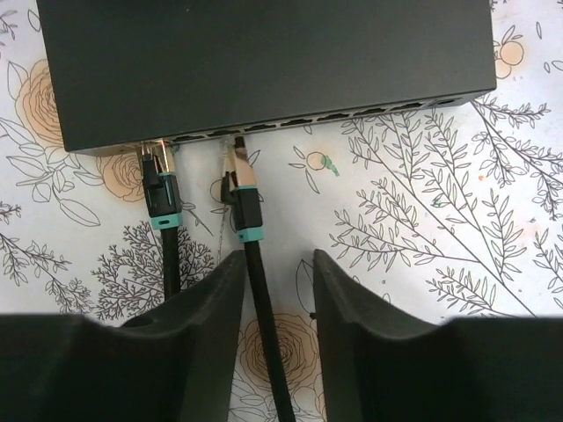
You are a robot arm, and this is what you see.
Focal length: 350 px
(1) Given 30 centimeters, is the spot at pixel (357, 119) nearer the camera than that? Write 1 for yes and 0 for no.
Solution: 1
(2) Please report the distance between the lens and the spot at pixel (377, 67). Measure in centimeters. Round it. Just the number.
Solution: 12
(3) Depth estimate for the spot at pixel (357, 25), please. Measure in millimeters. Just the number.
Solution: 120
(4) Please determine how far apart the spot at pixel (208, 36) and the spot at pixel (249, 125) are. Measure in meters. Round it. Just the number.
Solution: 0.03
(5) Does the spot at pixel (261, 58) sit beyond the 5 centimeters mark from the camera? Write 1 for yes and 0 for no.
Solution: 1
